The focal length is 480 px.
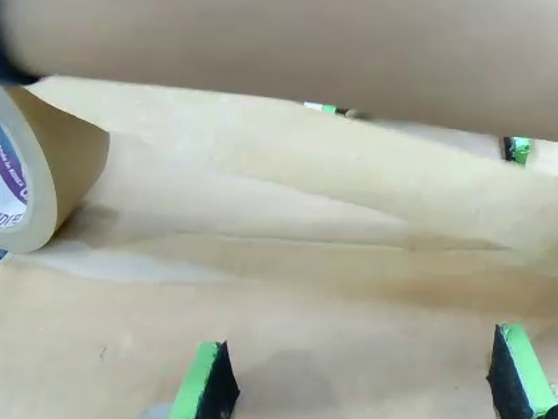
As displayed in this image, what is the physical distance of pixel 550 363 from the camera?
0.13m

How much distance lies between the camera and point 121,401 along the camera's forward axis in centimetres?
14.9

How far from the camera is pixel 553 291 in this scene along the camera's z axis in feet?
0.51

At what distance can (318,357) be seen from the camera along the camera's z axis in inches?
6.22

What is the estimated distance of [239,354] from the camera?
153 millimetres

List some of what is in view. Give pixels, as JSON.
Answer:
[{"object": "forearm", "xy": [336, 21]}]

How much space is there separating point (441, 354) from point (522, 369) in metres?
0.04

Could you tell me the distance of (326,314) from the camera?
0.559ft

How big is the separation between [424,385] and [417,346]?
0.050ft

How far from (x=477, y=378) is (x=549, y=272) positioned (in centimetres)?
5.5

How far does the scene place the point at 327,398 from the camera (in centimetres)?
14.5

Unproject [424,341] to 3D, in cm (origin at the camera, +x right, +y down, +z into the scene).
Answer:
(4.9, 4.5, 15.4)

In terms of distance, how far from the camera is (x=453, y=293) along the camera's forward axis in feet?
0.54

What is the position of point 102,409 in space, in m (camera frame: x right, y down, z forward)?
(-0.061, 0.067, 0.148)
